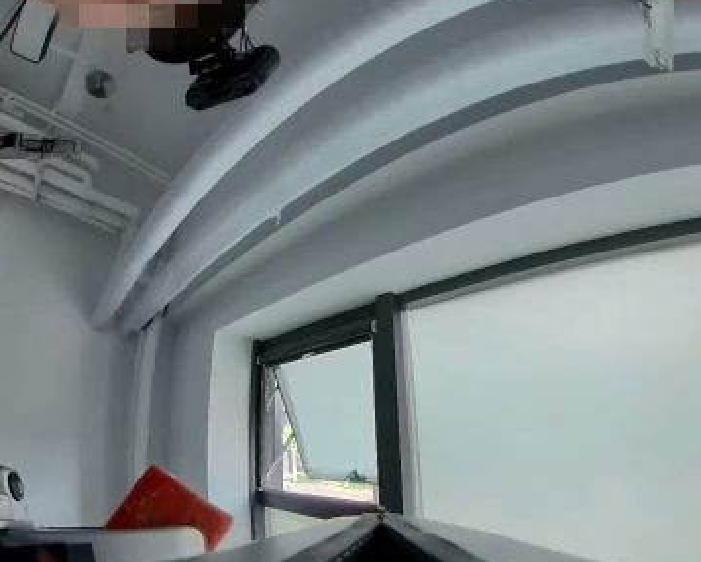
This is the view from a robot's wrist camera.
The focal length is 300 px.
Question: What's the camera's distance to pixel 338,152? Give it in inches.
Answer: 33.6 inches or so.

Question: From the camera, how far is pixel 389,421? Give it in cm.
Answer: Somewhere near 97.6 centimeters.

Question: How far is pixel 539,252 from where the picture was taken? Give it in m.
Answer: About 0.909 meters.

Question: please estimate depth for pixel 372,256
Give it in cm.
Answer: Somewhere near 98.5 centimeters.

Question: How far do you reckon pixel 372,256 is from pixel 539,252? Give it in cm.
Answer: It's about 55.9 centimeters.

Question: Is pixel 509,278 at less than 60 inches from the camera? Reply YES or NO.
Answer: YES

